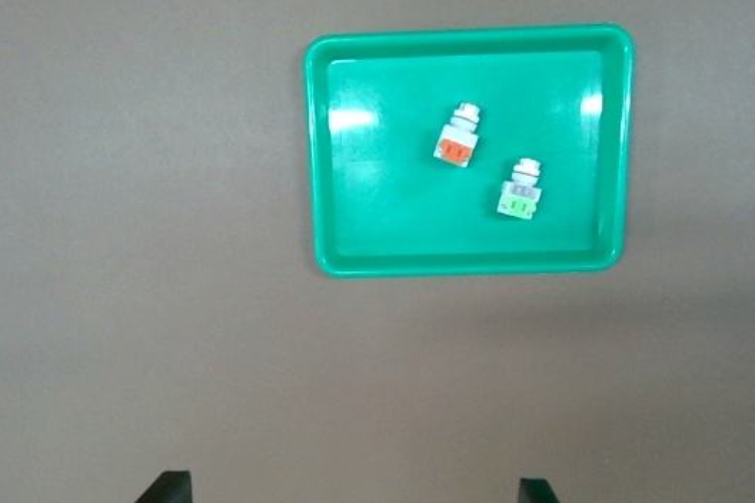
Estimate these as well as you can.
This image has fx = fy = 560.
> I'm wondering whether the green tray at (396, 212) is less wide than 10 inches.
No
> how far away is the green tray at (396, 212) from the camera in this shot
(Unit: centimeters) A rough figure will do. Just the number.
63
